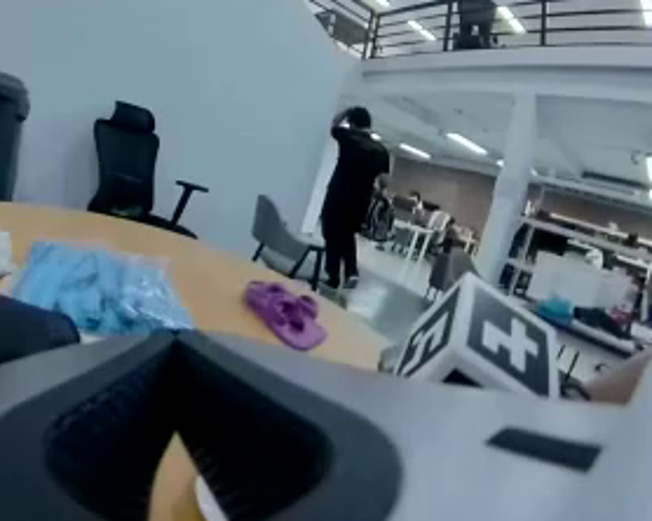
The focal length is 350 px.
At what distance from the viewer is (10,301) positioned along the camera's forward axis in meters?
0.255

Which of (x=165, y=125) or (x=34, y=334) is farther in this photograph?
(x=165, y=125)

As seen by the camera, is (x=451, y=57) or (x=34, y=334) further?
(x=451, y=57)

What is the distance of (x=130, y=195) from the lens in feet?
5.997

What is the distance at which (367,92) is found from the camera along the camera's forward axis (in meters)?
4.540

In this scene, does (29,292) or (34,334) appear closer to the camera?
(34,334)

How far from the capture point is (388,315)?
11.504 feet

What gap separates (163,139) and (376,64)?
3.359m

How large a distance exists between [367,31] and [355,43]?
23.2 centimetres

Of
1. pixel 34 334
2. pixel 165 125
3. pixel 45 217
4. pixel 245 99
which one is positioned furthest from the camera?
pixel 245 99

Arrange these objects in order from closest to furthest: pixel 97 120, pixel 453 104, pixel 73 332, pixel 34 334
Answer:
1. pixel 34 334
2. pixel 73 332
3. pixel 97 120
4. pixel 453 104

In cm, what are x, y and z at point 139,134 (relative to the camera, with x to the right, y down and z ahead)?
(-112.8, -75.8, 188.7)

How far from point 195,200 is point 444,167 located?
515.5 centimetres

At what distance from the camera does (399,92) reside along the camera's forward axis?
13.950ft

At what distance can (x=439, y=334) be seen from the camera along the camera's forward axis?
19.1 cm

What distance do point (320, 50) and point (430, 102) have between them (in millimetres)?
2193

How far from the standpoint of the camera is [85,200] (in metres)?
1.846

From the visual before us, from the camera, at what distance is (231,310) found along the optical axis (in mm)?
610

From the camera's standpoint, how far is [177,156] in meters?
2.201

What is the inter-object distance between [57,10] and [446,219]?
6.068 meters

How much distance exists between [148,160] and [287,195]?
138.2 centimetres

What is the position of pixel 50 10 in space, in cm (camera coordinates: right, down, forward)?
(-145.3, -136.8, 121.0)

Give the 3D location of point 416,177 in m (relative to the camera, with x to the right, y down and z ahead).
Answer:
(1.643, -1.408, 6.540)
